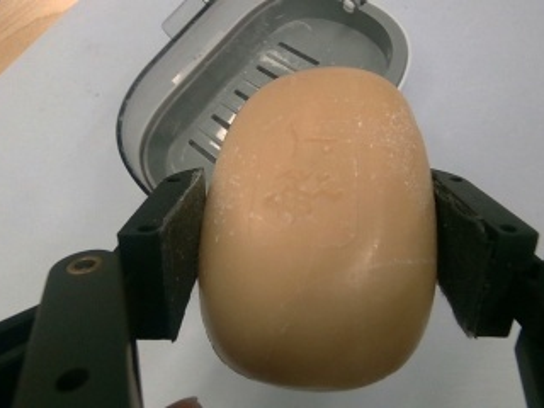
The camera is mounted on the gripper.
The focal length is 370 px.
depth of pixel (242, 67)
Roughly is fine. Its depth is about 18cm.
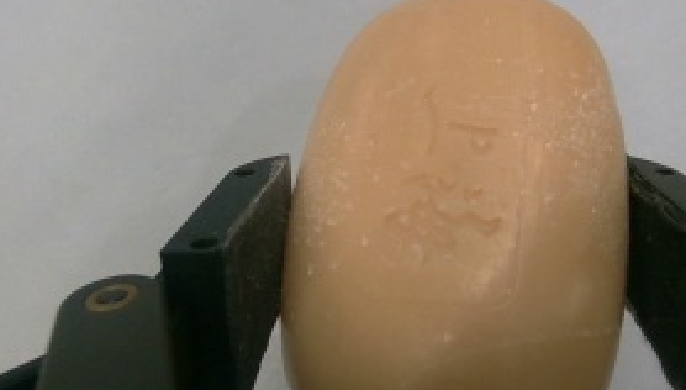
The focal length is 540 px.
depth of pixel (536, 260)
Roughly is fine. Its depth is about 7cm.
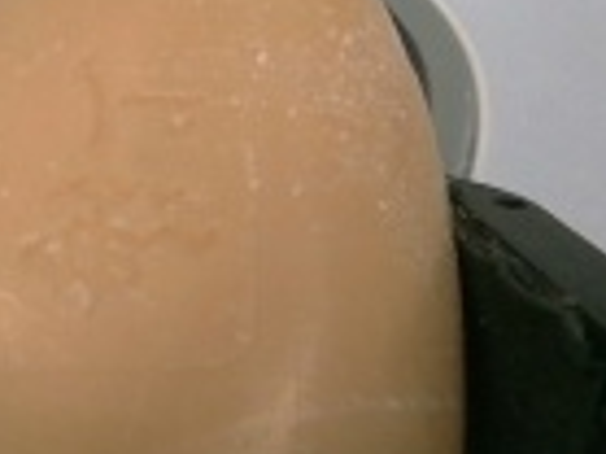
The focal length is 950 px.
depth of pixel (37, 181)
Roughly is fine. Its depth is about 8cm.
